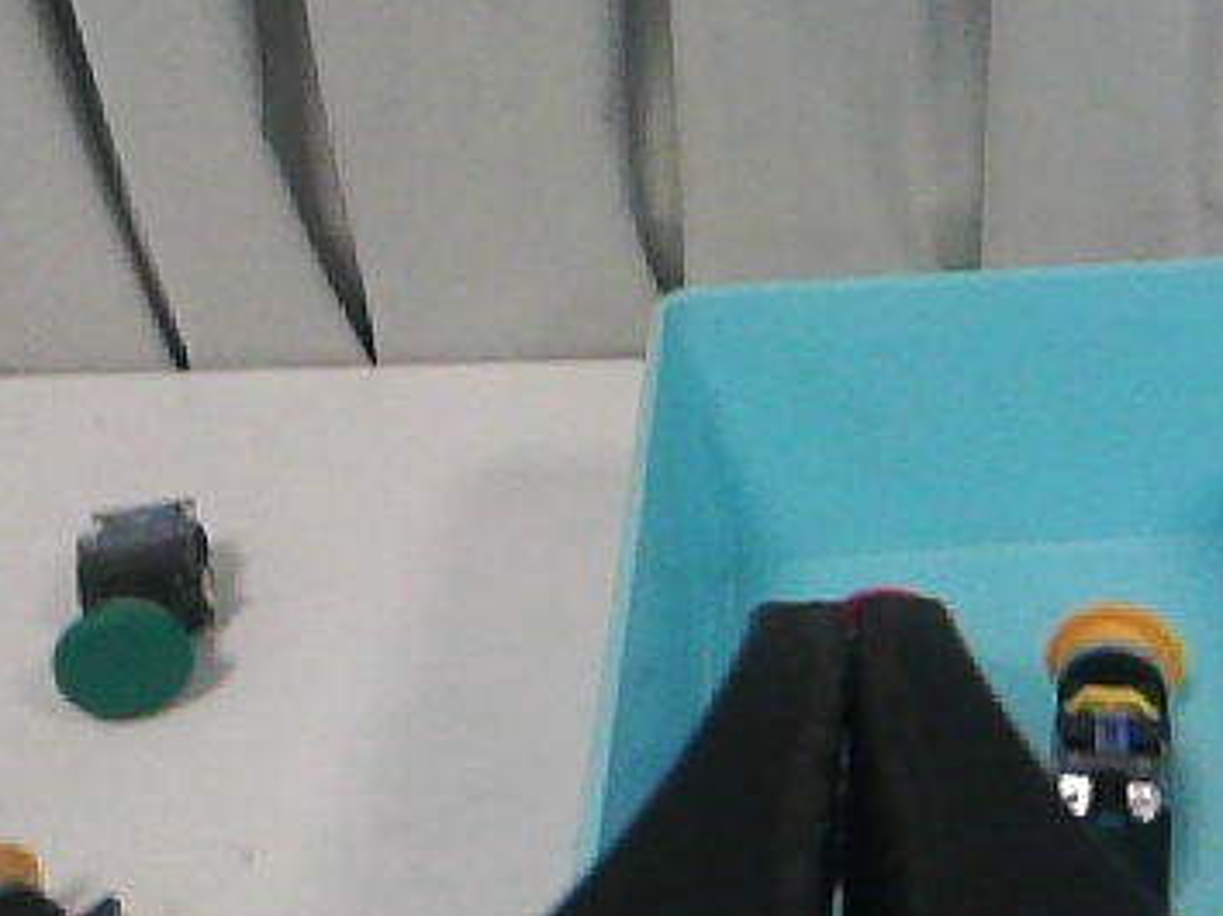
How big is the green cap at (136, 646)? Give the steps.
True size ≈ 3.8 cm
Edge pixels: (77, 706), (170, 613)
Apparent size = √((170 − 77)² + (706 − 613)²) = 132 px
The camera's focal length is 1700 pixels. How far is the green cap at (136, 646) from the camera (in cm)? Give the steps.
Depth = focal length × true size ÷ apparent size = 1700 × 3.8 ÷ 132 = 48.9 cm
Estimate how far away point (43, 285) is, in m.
0.687
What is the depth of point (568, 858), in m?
0.463
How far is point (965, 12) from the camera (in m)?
0.638
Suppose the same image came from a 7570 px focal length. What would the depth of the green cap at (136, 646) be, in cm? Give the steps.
Depth = focal length × true size ÷ apparent size = 7570 × 3.8 ÷ 132 = 217.9 cm
